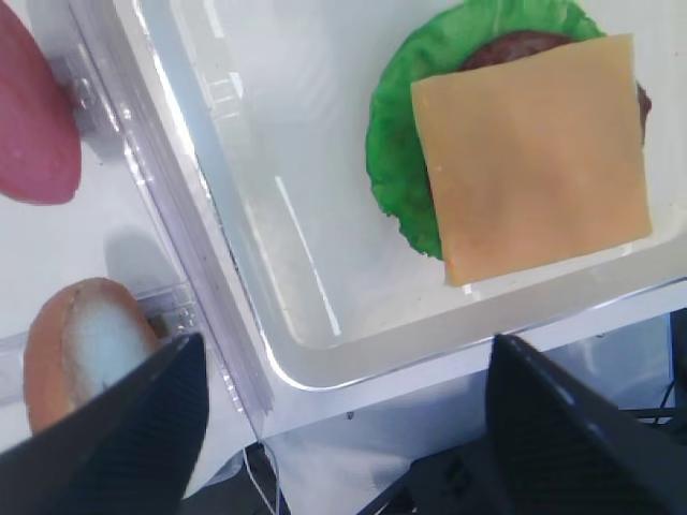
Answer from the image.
Question: I want to know how far the spot at pixel column 171, row 227 is from the camera. Answer in centimetres. Number only.
Answer: 25.7

Question: How far would I have to move to get from the spot at pixel column 486, row 115 to the tomato slice at column 32, row 119 in a straight line (centimetres)? Number only.
Answer: 16.5

Question: Now find how far the spot at pixel column 171, row 227 is from the spot at pixel column 183, row 268. Answer in centimetres. Number only.
Answer: 2.2

